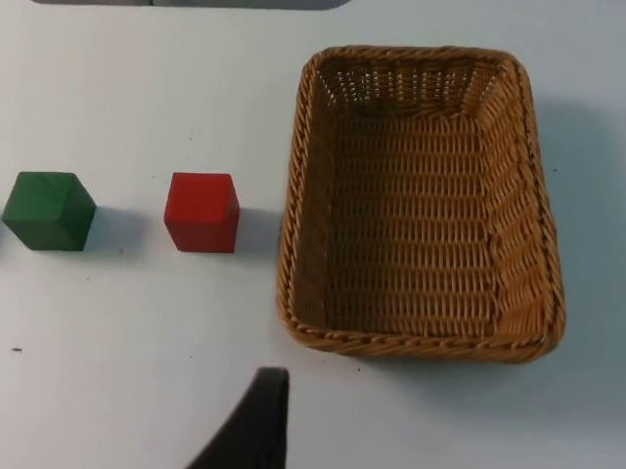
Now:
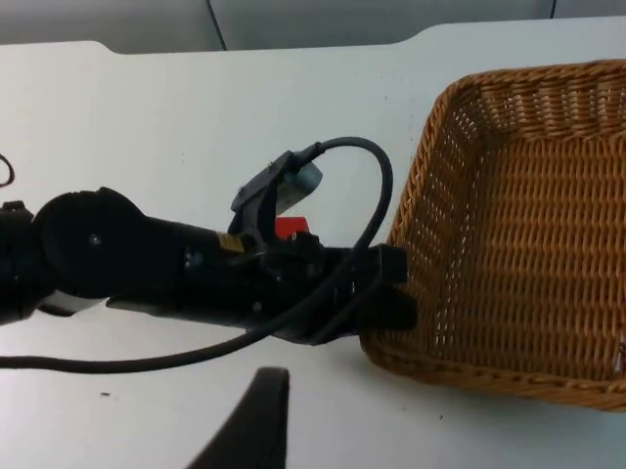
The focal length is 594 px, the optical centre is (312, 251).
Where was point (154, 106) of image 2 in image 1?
[74, 58]
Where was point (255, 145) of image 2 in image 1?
[182, 102]
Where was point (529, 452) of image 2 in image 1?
[438, 402]
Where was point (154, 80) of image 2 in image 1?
[75, 31]
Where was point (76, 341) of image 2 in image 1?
out of view
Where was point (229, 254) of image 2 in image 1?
moved
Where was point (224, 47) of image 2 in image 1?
[151, 3]
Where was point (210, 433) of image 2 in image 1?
[127, 388]
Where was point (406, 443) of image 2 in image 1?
[323, 394]
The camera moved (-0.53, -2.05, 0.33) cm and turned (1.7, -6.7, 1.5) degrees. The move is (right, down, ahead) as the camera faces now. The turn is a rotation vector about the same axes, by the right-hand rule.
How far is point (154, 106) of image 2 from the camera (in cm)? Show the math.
Same point in image 1: (74, 58)
Lens distortion: small
With the camera's turn undone = (74, 58) rotated by (-1.7, 6.7, -1.5) degrees = (149, 89)
Disparity in y = 89 - 106 = -17 px
Pixels from centre = 89 - 251 = -162 px
Depth = (focal length * move down - pixels from centre * move ahead) / disparity = (594 * (-2.05) - (-162) * 0.33) / (-17) = (-1217.7 - (-53.46)) / (-17) = -1164.24 / (-17) = 68.5 cm
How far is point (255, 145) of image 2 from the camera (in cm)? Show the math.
Same point in image 1: (182, 102)
Lens distortion: small
With the camera's turn undone = (182, 102) rotated by (-1.7, 6.7, -1.5) degrees = (250, 126)
Disparity in y = 126 - 145 = -19 px
Pixels from centre = 126 - 251 = -125 px
Depth = (focal length * move down - pixels from centre * move ahead) / disparity = (594 * (-2.05) - (-125) * 0.33) / (-19) = (-1217.7 - (-41.25)) / (-19) = -1176.45 / (-19) = 61.9 cm
